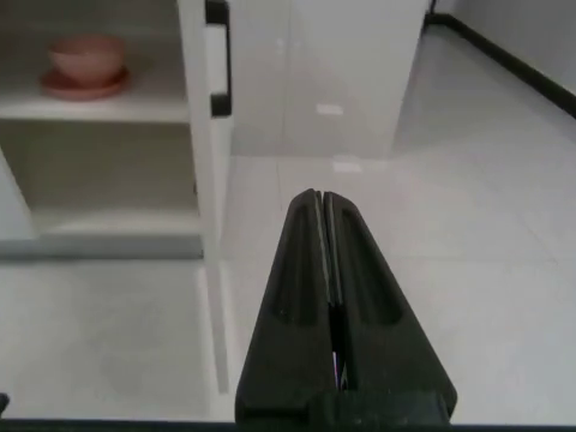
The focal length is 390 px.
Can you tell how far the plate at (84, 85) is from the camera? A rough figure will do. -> Looks like 0.77 meters.
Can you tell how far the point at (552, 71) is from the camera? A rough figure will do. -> Looks like 1.99 meters.
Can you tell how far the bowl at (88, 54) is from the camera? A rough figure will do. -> Looks like 0.75 meters.
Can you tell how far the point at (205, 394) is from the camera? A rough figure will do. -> Looks like 0.76 meters.
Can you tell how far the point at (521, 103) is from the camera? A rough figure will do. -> Looks like 2.07 meters.
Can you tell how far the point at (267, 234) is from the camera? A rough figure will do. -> Looks like 1.13 meters.
